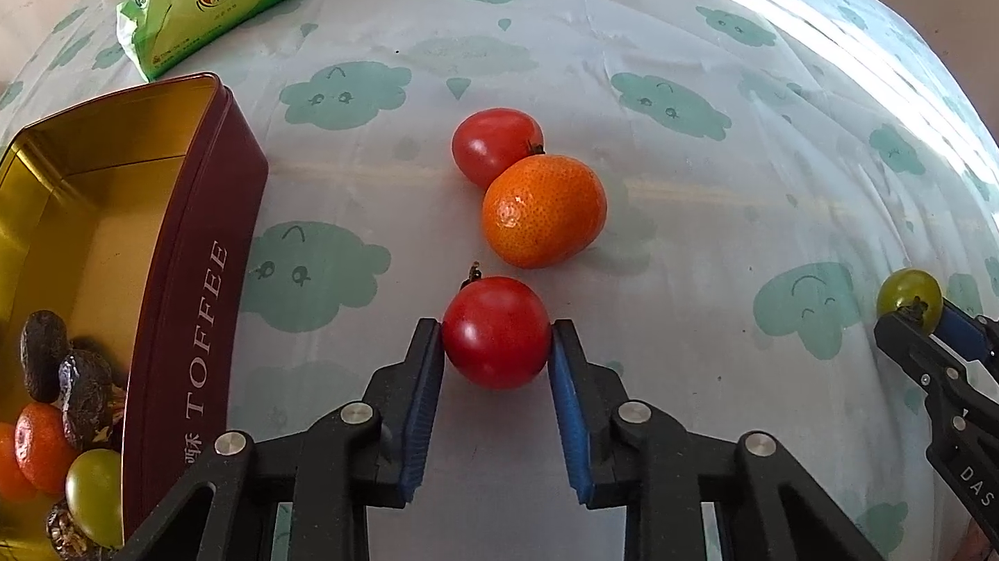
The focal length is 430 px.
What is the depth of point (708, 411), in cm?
12.5
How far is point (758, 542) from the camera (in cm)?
4.2
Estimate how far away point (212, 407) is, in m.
0.107
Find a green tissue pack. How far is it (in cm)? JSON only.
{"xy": [185, 5], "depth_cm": 18.7}
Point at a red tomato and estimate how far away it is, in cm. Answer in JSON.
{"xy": [490, 140], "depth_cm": 14.9}
